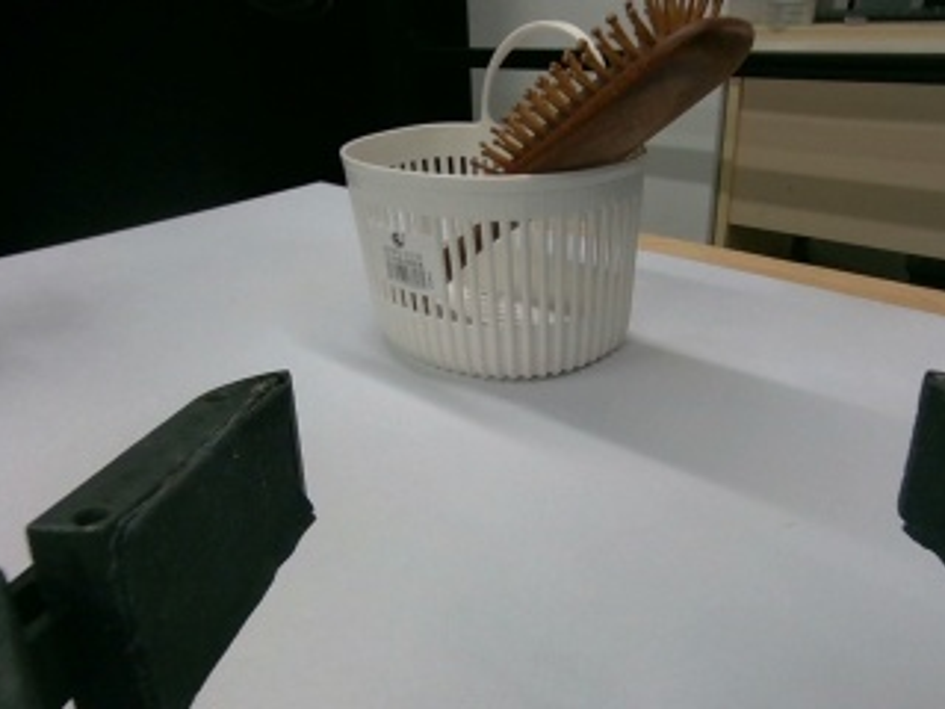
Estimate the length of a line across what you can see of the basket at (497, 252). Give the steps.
Physical size ≈ 14.0 cm
Edges: (361, 242), (643, 175)
Apparent size = sqrt((643 - 361)^2 + (242 - 175)^2) = 290 px
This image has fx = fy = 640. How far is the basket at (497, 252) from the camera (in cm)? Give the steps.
Depth = focal length * physical size / apparent size = 640 * 14.0 / 290 = 30.9 cm
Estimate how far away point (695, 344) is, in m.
0.35
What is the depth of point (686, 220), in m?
1.55
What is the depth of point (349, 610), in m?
0.20
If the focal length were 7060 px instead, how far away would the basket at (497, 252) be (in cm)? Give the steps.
Depth = focal length * physical size / apparent size = 7060 * 14.0 / 290 = 340.8 cm
